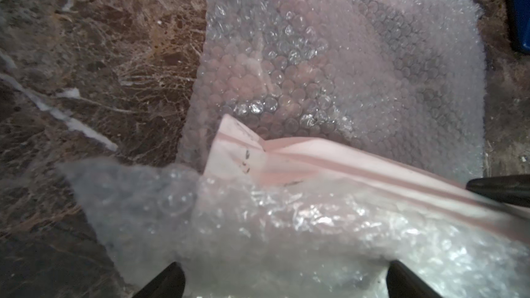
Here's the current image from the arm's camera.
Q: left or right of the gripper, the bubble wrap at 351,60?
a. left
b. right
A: b
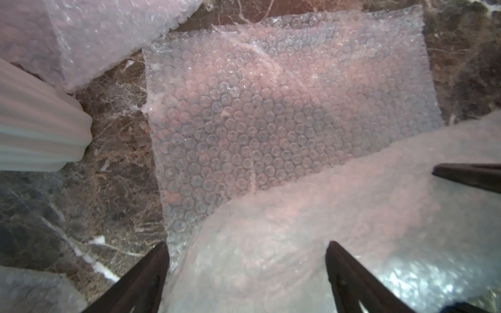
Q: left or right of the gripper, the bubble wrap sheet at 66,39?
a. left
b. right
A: a
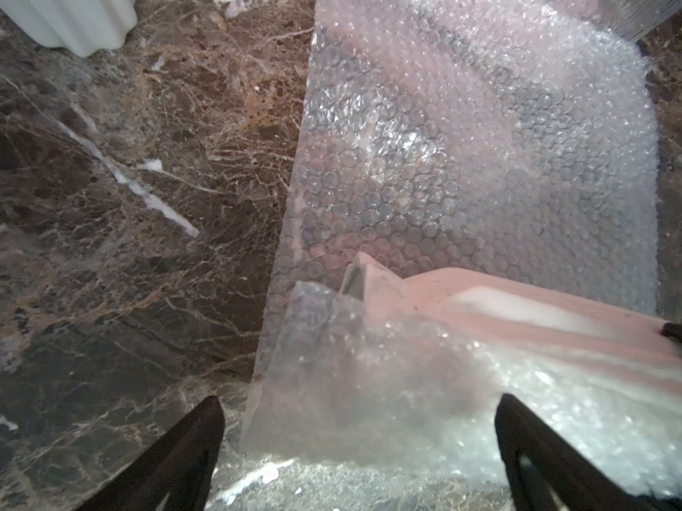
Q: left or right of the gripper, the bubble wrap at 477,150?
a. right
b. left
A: a
